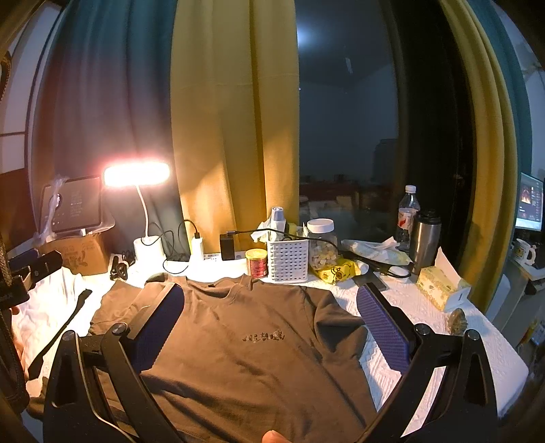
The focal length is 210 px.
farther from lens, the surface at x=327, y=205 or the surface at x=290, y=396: the surface at x=327, y=205
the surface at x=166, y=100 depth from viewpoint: 0.45 m
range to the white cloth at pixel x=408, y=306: 0.36 m
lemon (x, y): lemon not visible
